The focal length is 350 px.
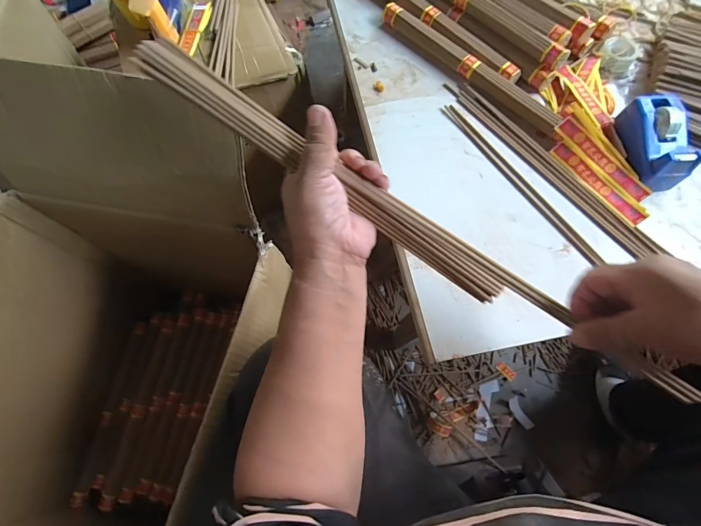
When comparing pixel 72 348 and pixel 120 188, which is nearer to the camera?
pixel 120 188

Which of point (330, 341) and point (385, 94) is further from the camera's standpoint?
point (385, 94)

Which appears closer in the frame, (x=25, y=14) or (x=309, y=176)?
(x=309, y=176)

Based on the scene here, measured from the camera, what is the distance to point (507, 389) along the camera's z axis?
2.423ft

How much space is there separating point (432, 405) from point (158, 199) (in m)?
0.618

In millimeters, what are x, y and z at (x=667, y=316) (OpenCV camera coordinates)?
(190, 32, 210)

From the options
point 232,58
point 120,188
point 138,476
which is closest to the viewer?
point 120,188

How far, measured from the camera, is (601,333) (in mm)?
243

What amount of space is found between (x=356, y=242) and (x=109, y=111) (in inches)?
11.13

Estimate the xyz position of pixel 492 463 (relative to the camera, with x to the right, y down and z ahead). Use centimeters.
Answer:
(26.9, 38.1, 66.9)

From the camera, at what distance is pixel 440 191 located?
41.9 cm

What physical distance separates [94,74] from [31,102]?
83 mm

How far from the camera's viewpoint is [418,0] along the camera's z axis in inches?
19.74

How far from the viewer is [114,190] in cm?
39.9

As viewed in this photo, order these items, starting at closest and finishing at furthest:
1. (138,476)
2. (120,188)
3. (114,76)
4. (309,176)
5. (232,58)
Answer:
(309,176)
(114,76)
(120,188)
(232,58)
(138,476)

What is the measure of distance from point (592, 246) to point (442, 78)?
0.290m

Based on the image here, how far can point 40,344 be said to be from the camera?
0.525m

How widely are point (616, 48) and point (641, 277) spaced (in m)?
0.426

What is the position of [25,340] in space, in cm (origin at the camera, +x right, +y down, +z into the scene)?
(-46.1, 11.1, 50.0)

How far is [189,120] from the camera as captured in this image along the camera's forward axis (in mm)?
323

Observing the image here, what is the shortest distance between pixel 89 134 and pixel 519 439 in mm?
843

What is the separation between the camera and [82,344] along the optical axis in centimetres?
60.0

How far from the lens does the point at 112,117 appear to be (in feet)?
1.127
